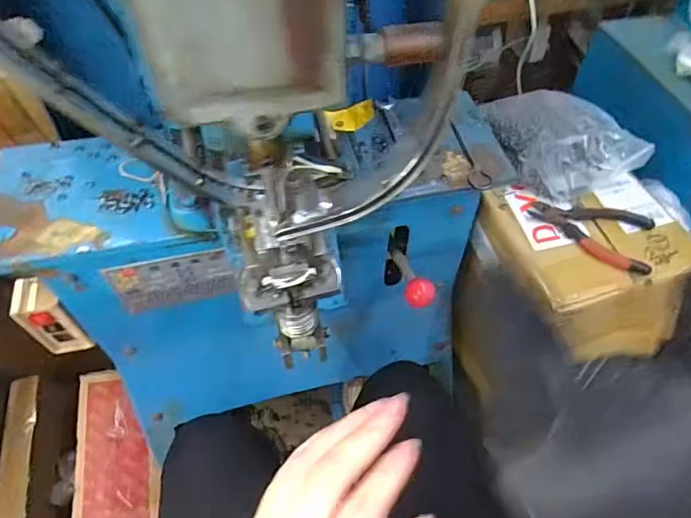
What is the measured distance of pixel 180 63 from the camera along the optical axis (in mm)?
216

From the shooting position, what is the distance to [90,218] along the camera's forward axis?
53.1 centimetres

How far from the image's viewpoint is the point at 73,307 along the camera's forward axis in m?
0.579

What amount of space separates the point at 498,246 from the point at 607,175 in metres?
0.177

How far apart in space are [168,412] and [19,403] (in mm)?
287

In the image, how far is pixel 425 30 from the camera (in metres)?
0.259

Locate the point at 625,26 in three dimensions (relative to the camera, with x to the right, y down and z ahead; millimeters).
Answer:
(440, -366, 722)

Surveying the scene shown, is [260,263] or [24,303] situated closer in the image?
[260,263]

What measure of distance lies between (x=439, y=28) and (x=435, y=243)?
390mm

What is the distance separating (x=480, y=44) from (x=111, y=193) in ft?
2.478

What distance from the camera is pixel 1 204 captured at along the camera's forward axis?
53.8 cm

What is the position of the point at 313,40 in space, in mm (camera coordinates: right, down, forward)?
(-14, -99, 221)

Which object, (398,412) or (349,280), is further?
(349,280)

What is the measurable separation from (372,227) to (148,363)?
1.186 feet

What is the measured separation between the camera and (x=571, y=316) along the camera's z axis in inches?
21.26

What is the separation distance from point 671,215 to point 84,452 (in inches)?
35.96

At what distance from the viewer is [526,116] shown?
634mm

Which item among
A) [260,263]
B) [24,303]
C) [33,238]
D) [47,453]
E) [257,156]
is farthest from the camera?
[47,453]

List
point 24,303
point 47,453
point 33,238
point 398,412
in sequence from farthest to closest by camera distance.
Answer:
point 47,453 → point 24,303 → point 33,238 → point 398,412

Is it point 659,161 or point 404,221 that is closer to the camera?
point 404,221

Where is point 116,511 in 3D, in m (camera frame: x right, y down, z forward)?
(-0.336, 0.374, 0.751)

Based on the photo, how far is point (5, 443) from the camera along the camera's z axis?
78.6 cm

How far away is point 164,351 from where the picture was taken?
26.51 inches
